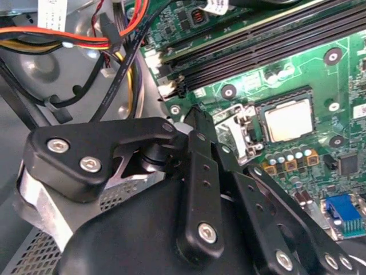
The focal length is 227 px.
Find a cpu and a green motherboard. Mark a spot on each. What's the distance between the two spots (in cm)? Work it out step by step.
Cpu: pixel (289, 121), depth ≈ 17.9 cm
Green motherboard: pixel (320, 75), depth ≈ 16.6 cm
Offset in the image plane ≈ 3.8 cm
Depth offset = 17.9 − 16.6 = 1.3 cm
Distance = √(offset in the image plane² + depth offset²) = √(3.8² + 1.3²) = 4.0 cm
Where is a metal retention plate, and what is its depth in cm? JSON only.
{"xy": [237, 136], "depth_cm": 19.1}
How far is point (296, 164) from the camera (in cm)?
20.9
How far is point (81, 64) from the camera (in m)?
0.179
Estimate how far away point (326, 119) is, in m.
0.185
